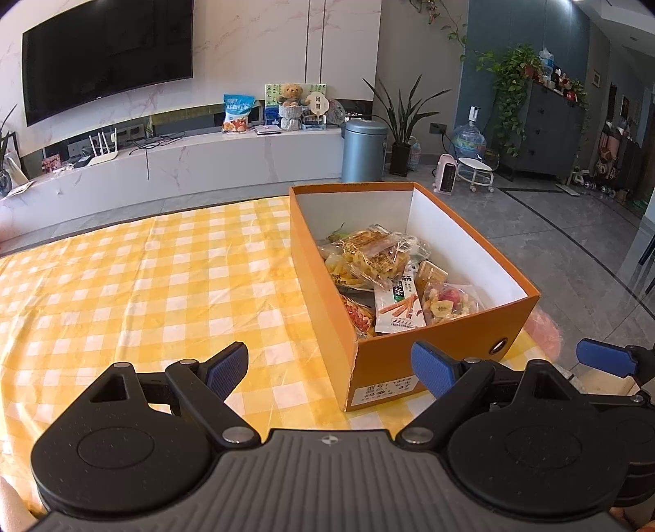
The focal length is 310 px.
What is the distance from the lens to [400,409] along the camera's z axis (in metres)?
0.285

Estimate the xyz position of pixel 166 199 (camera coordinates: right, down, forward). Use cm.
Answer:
(-95.6, -43.2, 158.2)

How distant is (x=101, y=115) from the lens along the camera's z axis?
1318 millimetres

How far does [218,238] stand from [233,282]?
13.1cm

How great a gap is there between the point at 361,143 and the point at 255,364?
1534mm

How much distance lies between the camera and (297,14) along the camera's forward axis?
1361 mm

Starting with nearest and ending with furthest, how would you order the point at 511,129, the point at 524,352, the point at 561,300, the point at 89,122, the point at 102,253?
the point at 524,352, the point at 102,253, the point at 561,300, the point at 89,122, the point at 511,129

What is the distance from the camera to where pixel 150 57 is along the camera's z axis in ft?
3.856

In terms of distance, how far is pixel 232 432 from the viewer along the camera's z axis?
6.0cm

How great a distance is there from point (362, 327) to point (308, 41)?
6.292ft

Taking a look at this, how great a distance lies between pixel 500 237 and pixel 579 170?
2685 mm

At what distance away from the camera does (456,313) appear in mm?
323

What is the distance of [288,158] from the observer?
5.607ft

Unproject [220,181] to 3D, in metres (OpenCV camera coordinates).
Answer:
(-0.634, -0.534, 1.656)

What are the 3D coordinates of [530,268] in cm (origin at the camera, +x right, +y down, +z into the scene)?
(96.0, -1.9, 122.2)

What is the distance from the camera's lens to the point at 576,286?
3.730ft

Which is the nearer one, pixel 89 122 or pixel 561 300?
pixel 561 300

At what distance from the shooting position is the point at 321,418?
276mm

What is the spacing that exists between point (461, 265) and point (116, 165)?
179.1cm

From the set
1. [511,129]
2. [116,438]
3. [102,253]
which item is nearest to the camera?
[116,438]

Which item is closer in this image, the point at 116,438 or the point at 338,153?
the point at 116,438

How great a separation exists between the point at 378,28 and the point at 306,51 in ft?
1.742

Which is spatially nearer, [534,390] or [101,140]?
[534,390]
